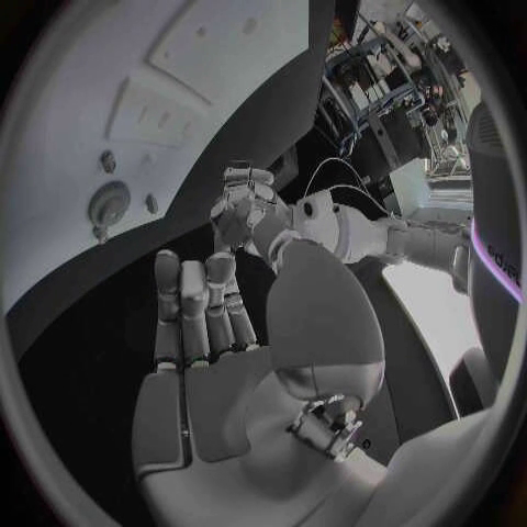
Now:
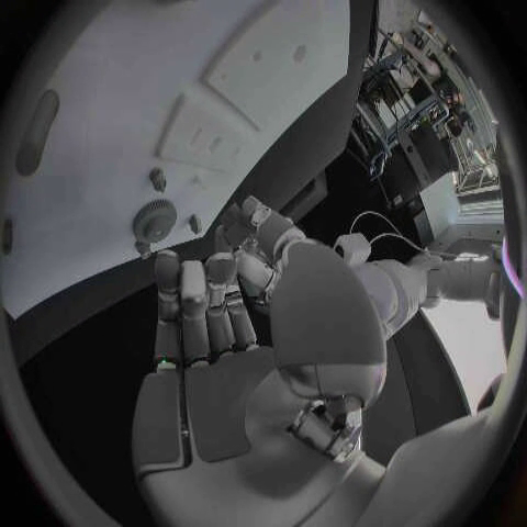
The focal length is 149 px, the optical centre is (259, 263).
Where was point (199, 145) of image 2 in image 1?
[147, 124]
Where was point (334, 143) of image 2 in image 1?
[299, 120]
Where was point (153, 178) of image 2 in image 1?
[103, 161]
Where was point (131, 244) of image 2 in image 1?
[88, 231]
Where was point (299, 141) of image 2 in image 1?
[259, 115]
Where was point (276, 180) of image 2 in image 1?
[237, 156]
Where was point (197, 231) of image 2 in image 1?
[153, 210]
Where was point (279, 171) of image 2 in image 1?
[239, 147]
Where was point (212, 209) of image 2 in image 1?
[169, 187]
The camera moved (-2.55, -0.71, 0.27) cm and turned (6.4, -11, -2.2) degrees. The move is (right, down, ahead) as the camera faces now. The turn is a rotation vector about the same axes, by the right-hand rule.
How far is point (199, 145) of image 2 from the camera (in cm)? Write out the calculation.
Match in image 1: (147, 124)
Lens distortion: too large to triangulate
Estimated depth ≈ 12.5 cm
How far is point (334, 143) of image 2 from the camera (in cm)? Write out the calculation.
Match in image 1: (299, 120)
Lens distortion: too large to triangulate
Estimated depth ≈ 37.6 cm
